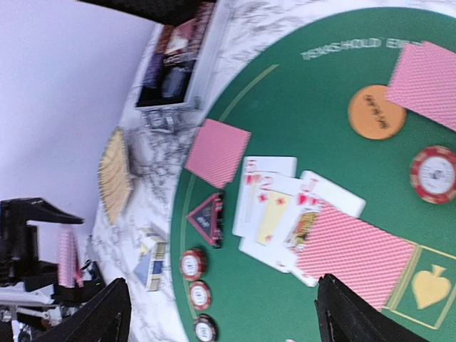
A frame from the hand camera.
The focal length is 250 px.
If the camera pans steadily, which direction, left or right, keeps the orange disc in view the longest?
right
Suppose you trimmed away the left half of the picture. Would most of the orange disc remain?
yes
